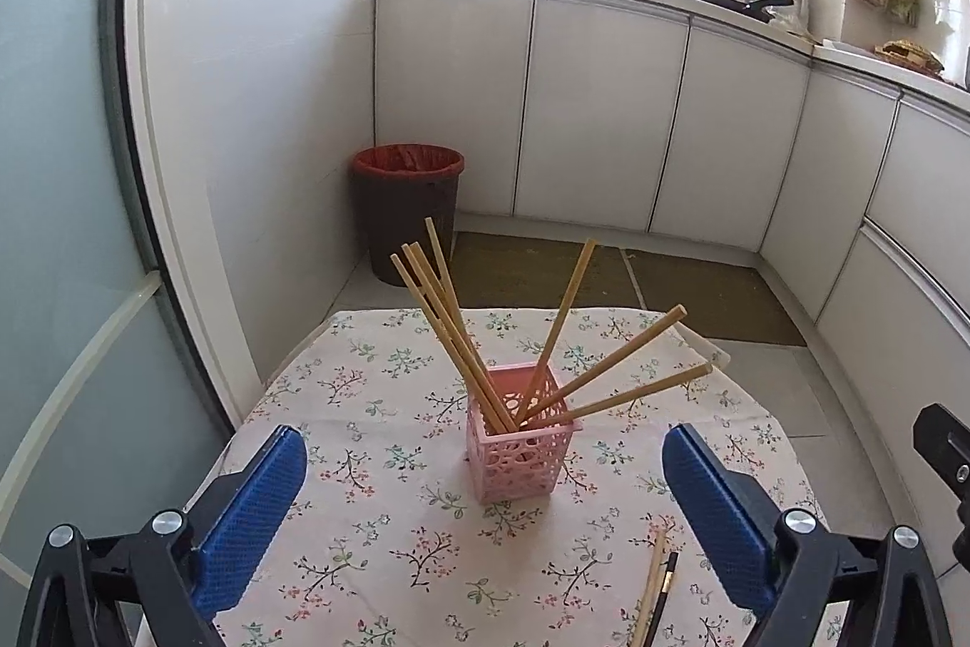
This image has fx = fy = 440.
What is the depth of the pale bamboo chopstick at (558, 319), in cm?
35.8
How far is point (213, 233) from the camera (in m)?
0.350
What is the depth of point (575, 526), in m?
0.345
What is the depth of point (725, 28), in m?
0.848
